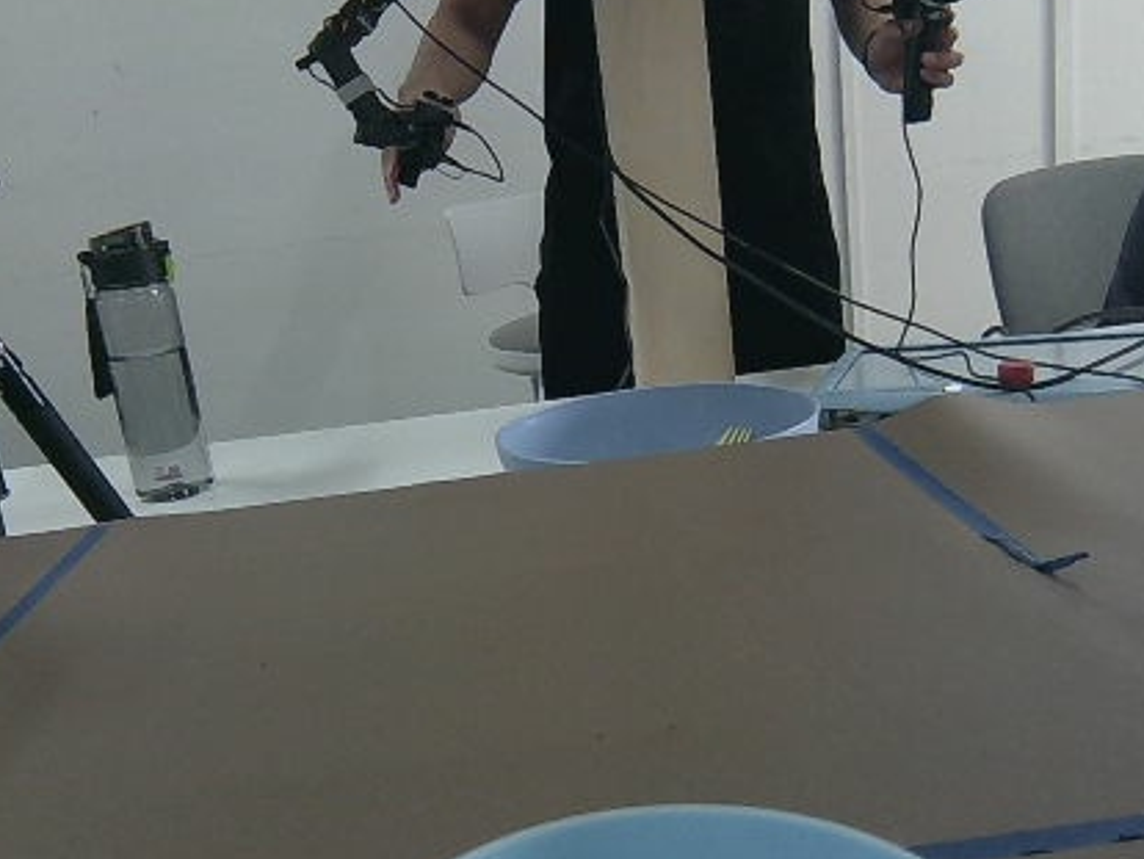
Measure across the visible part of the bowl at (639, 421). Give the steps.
Real span ≈ 19.6 cm
Edge pixels: (499, 440), (817, 399)
Span in pixels = √((817 - 499)² + (440 - 399)²) = 321 px
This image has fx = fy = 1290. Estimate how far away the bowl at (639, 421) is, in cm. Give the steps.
Distance = focal length · real span / span in pixels = 1290 · 19.6 / 321 = 78.8 cm
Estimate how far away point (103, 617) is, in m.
0.53
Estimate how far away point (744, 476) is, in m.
0.62
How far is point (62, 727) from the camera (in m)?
0.43
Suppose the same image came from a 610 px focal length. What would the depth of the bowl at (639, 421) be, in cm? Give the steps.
Distance = focal length · real span / span in pixels = 610 · 19.6 / 321 = 37.2 cm
